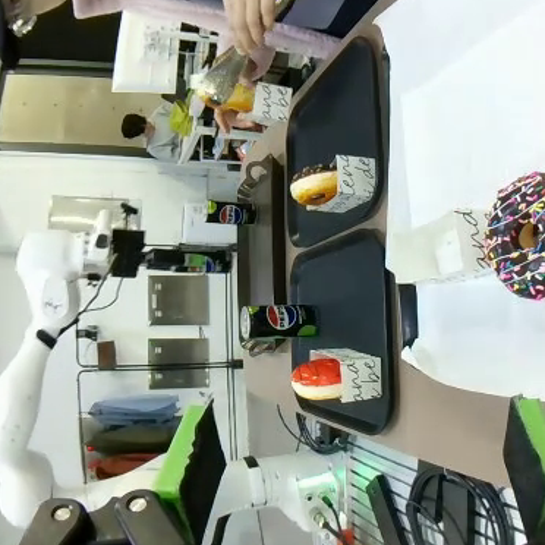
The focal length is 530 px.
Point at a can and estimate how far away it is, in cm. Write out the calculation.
Position in the image: (273, 321)
Edge pixels: (241, 324), (316, 320)
Span in pixels = √((316 - 241)² + (324 - 320)²) = 75 px
Real span ≈ 10.8 cm
Distance from the camera = focal length · real span / span in pixels = 530 · 10.8 / 75 = 76.3 cm
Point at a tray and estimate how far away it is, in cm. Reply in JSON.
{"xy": [340, 277], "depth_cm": 70.2}
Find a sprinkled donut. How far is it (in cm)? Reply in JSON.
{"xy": [532, 233], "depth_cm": 35.2}
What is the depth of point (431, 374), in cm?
50.1
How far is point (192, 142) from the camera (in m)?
3.06
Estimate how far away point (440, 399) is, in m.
0.51
